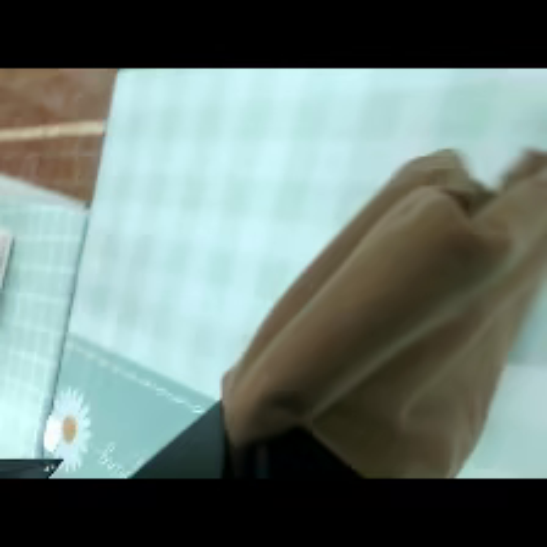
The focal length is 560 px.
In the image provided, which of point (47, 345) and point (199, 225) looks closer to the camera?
point (199, 225)

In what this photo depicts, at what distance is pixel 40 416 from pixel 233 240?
0.511 metres

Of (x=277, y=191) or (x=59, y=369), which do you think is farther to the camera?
(x=59, y=369)

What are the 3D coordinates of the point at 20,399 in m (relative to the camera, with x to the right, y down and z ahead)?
(-0.380, 0.167, 0.982)

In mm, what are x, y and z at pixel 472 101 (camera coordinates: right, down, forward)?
(180, -155, 430)

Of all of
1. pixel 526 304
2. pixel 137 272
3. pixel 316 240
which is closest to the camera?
pixel 526 304

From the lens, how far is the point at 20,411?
0.978m

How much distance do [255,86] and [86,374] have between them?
47.0 cm

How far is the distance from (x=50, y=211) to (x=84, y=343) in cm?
26.6

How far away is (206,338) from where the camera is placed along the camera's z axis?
63.7cm

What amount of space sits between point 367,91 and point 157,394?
419mm

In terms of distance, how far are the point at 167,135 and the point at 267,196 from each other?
0.215m

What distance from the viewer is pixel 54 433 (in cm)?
87.9

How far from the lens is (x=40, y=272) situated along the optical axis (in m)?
0.967

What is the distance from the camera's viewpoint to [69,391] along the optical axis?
2.814 ft

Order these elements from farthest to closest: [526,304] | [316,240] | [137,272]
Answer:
[137,272]
[316,240]
[526,304]

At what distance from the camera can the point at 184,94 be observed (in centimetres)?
70.4

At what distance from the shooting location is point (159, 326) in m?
0.702

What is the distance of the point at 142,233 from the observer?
74.7 centimetres

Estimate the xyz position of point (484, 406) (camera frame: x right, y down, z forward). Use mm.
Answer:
(173, 72, 393)

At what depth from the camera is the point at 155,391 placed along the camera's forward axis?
700 mm

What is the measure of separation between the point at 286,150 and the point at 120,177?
1.044ft

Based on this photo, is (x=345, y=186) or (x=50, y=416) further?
(x=50, y=416)
